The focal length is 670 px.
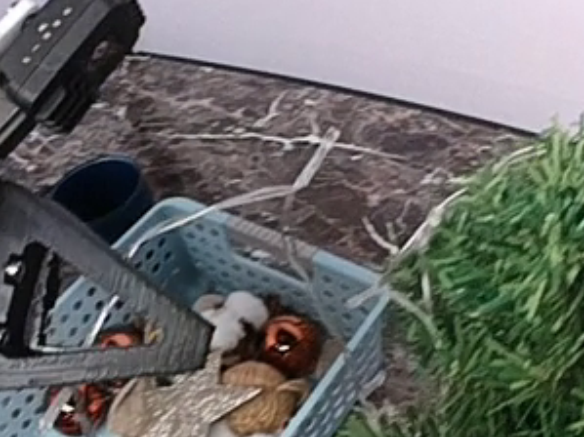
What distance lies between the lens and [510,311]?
0.20m

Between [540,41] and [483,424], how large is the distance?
486mm

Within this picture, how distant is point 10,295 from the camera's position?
0.19 m

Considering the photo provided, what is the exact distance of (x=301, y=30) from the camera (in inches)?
29.88

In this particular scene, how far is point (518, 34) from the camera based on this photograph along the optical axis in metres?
0.61

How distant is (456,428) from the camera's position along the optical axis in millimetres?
222

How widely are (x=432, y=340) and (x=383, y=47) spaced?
0.51m

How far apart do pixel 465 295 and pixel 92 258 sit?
0.410 feet

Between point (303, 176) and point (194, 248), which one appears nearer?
point (194, 248)

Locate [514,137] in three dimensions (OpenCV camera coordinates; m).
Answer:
(0.223, -0.083, 0.646)

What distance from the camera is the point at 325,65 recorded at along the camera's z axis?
0.77 m

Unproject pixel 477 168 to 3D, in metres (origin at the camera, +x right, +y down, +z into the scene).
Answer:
(0.177, -0.048, 0.622)

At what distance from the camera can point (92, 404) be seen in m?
0.46

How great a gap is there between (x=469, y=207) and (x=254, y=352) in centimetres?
26.2

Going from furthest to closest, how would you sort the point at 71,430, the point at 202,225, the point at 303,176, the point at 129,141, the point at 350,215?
the point at 129,141 → the point at 303,176 → the point at 350,215 → the point at 202,225 → the point at 71,430

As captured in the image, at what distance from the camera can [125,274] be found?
0.20 metres

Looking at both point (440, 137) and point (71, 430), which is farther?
point (440, 137)

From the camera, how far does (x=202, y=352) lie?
199 millimetres

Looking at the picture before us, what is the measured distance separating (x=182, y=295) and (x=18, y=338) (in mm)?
367

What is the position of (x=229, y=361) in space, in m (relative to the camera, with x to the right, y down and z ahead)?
(-0.043, 0.099, 0.452)

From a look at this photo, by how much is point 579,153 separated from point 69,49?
0.530ft

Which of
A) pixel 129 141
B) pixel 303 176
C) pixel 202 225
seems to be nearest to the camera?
pixel 202 225
